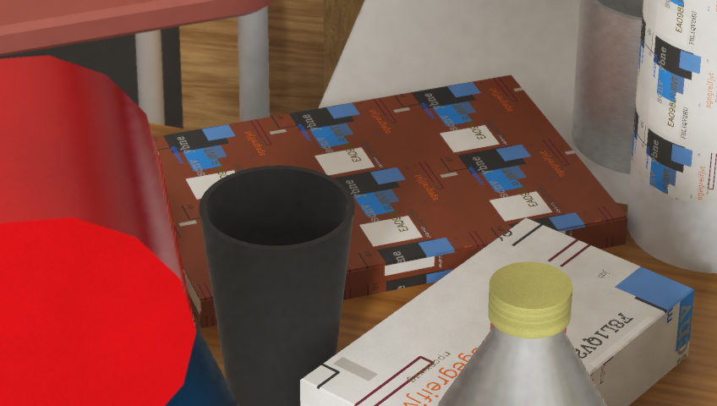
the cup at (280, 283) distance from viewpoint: 42.7 in
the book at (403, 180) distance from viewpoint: 50.4 in
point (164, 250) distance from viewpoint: 21.9 in
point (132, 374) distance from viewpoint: 22.2 in
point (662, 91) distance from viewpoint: 47.3 in
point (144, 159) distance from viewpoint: 23.2 in
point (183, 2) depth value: 86.0 in
